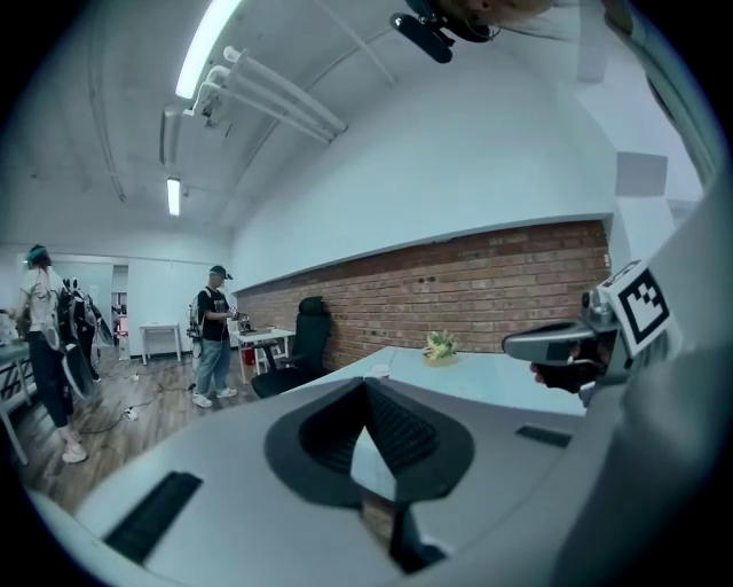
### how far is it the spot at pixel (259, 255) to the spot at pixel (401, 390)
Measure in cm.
294.3 cm

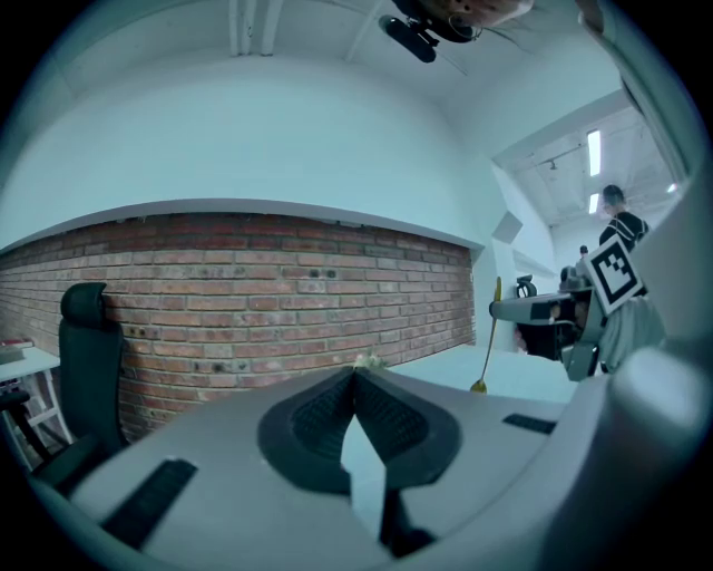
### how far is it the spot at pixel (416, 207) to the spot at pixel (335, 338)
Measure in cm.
70.4 cm

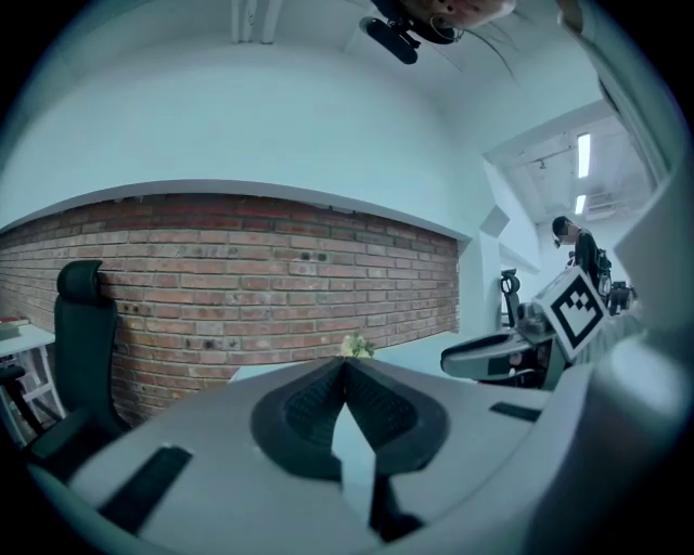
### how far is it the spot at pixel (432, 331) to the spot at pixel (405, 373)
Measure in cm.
105.3 cm

